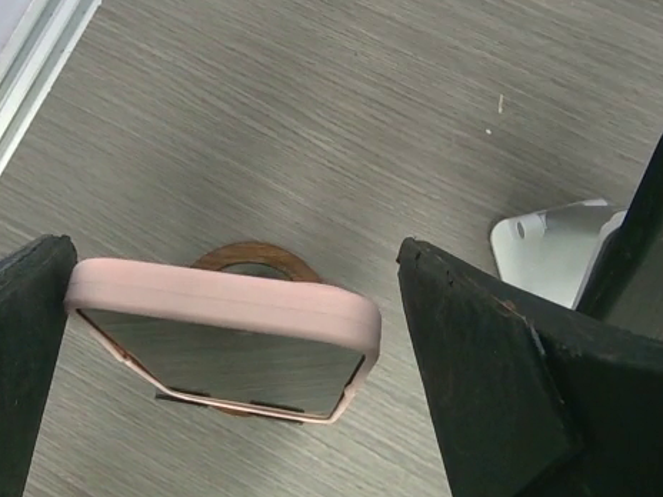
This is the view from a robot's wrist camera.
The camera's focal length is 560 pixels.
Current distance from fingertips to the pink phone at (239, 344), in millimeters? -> The pink phone at (239, 344) is 27 millimeters away.
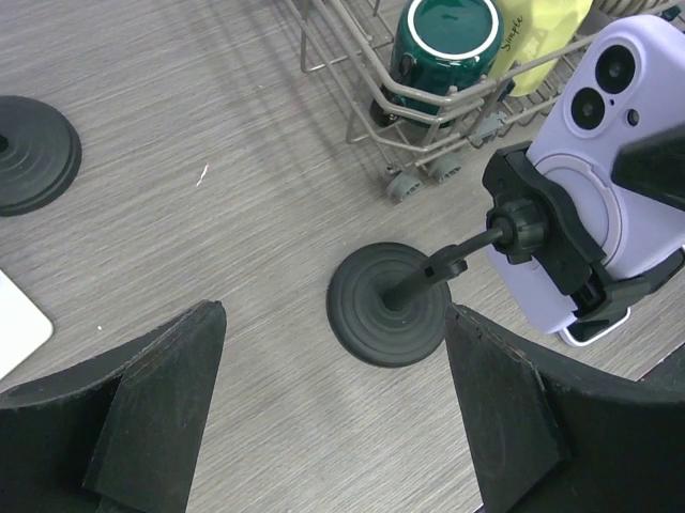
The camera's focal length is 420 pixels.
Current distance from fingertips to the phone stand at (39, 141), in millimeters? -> The phone stand at (39, 141) is 355 millimeters away.
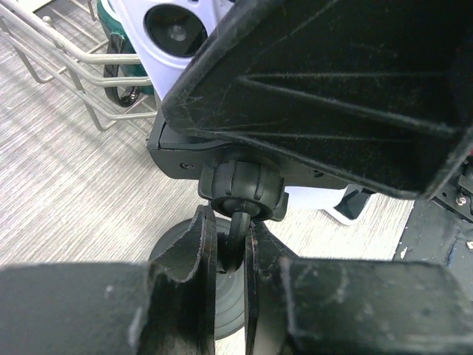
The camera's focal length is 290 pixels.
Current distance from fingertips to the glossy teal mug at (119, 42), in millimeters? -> The glossy teal mug at (119, 42) is 179 millimeters away.
